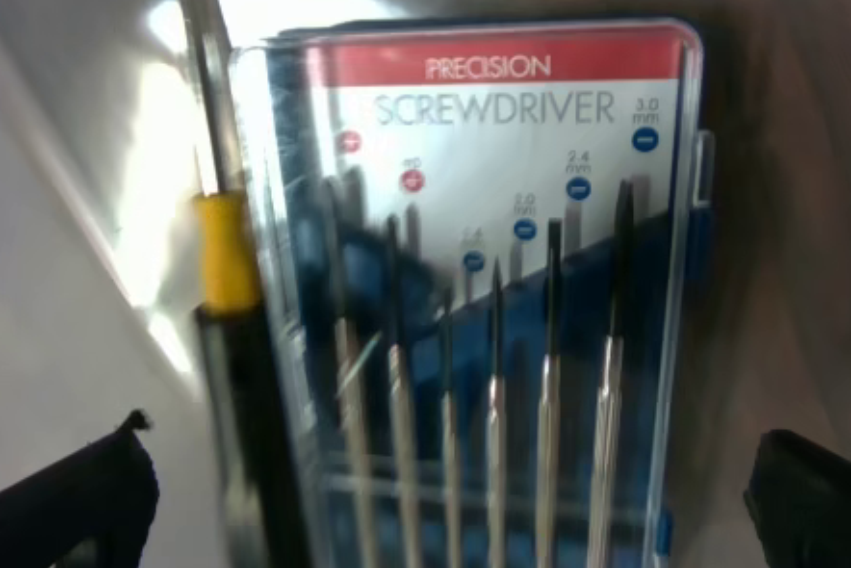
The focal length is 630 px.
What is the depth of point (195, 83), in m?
0.128
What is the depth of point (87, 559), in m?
0.084
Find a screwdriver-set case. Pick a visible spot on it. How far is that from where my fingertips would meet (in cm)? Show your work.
Where the fingertips would meet: at (445, 482), depth ≈ 9.5 cm
Screwdriver-set case: at (480, 156), depth ≈ 10.7 cm
Forward = object depth − fingertip depth = 10.7 − 9.5 = 1.2 cm
Right of the fingertips ≈ 0.6 cm
Down from the fingertips ≈ -5.1 cm
Straight-line distance = √(forward² + right² + down²) = √(1.2² + 0.6² + (-5.1)²) = 5.3 cm
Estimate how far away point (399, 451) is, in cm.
12.9
